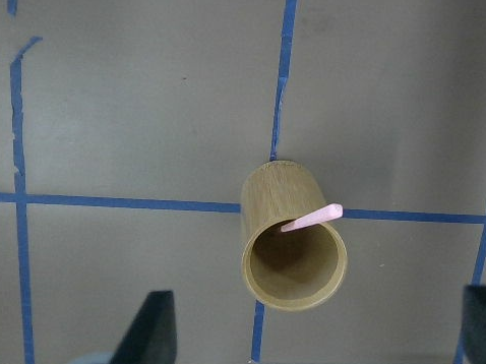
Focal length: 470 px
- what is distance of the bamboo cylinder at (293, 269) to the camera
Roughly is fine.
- It's 419 mm away.
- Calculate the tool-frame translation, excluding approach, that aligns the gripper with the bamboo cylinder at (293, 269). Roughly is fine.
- The gripper should go 2 mm to the left and 97 mm down.
